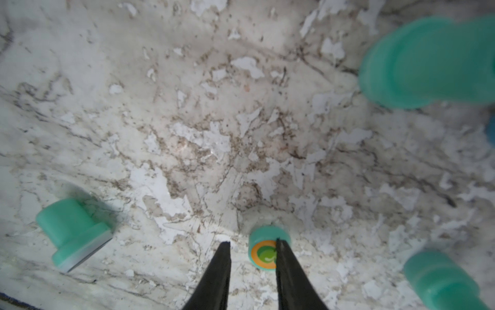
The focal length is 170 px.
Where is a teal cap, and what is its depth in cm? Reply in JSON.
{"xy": [76, 235], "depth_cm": 9.7}
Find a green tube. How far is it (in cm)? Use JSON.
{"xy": [432, 61], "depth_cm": 4.7}
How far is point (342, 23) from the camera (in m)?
0.067
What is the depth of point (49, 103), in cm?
8.9
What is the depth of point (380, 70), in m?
0.060
